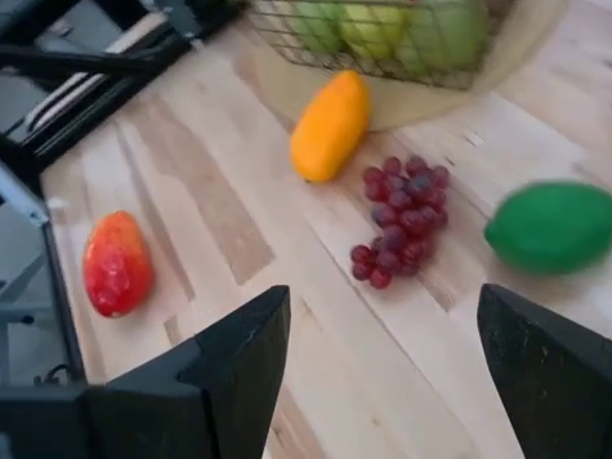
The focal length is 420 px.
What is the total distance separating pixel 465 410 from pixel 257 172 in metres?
0.325

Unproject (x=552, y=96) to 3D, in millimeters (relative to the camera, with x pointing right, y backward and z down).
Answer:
(223, -360, -121)

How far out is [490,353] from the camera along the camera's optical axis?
9.4 cm

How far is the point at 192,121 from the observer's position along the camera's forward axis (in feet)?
1.917

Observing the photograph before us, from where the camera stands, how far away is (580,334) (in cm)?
7.2

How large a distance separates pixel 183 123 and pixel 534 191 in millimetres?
471

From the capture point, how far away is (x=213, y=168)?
0.521 metres

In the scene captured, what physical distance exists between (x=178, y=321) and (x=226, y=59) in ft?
1.258

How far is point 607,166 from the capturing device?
0.310m

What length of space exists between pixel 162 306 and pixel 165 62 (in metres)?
0.406

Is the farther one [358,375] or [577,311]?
[358,375]

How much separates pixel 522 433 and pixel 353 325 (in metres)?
0.273

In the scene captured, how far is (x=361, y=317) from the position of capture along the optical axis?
349mm

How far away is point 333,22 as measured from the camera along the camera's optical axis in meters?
0.467

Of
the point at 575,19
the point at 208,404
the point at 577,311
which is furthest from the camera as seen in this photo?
the point at 575,19

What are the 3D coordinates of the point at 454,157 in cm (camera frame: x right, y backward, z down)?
(13.7, -37.7, -6.6)

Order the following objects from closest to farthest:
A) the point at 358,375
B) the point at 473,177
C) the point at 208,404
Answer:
the point at 208,404 → the point at 358,375 → the point at 473,177

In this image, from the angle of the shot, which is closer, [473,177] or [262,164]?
[473,177]

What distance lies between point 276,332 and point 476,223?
0.291 meters

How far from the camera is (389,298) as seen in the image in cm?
34.5

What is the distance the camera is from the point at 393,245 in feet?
1.029

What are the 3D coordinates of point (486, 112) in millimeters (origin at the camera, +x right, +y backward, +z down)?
(171, -383, -111)
